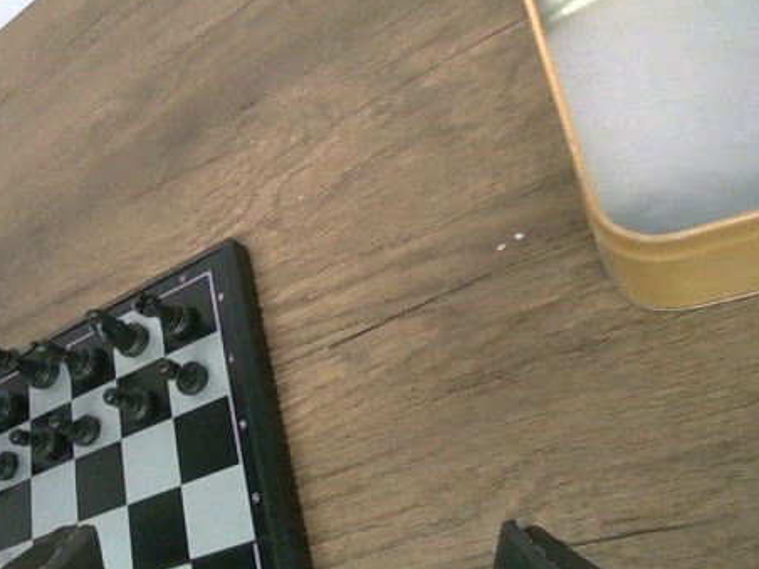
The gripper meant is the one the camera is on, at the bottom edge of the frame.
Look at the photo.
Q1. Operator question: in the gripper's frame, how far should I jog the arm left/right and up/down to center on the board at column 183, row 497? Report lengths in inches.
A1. 1.9 in to the left; 4.5 in down

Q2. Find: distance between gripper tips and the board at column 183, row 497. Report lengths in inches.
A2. 7.8 in

